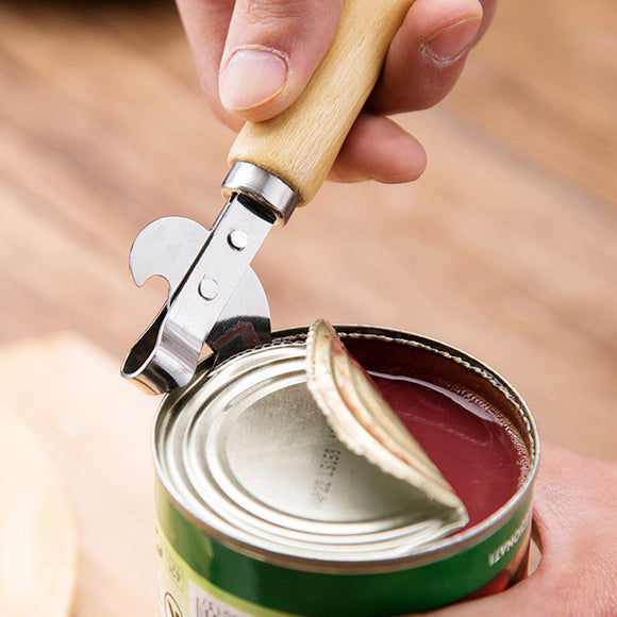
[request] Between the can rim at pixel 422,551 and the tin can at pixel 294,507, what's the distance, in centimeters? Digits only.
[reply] 3.4
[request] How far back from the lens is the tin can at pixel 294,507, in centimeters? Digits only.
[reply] 27.8
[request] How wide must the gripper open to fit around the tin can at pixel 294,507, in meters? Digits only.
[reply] 0.074
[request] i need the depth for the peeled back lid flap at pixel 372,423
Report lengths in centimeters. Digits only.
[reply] 27.6
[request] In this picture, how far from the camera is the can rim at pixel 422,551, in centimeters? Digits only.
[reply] 25.3
